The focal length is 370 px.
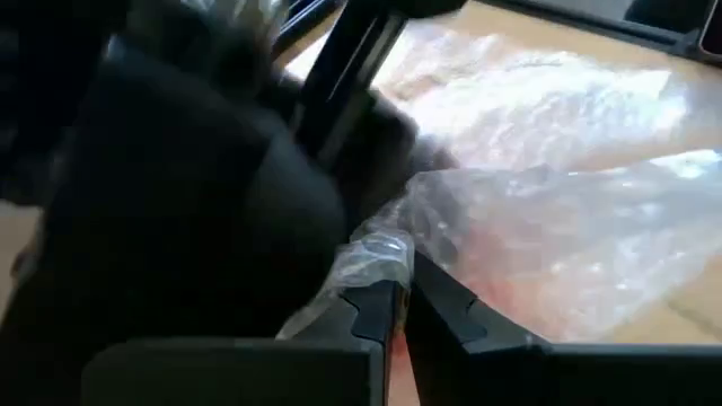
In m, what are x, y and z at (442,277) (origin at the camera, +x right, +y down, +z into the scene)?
(0.018, 0.016, 0.085)

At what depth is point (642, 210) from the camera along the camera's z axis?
0.192m

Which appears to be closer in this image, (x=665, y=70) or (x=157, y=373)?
(x=157, y=373)

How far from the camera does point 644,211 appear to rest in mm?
192

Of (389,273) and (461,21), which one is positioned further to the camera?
(461,21)

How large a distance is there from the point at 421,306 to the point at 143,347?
0.178 feet

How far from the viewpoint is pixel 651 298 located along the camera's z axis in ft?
0.563

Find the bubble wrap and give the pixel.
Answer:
(378, 254)

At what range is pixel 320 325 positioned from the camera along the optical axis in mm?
65

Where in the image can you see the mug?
(507, 259)

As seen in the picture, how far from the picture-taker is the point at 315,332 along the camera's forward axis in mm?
62

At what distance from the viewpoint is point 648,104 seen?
22.2 cm

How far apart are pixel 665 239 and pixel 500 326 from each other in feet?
0.573

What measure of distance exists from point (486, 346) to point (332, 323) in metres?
0.026

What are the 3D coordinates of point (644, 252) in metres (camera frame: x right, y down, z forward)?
(0.141, 0.022, 0.182)

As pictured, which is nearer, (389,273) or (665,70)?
(389,273)

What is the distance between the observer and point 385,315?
6.9 cm

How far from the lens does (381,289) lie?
8.0 cm

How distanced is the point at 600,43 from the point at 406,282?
0.264 m
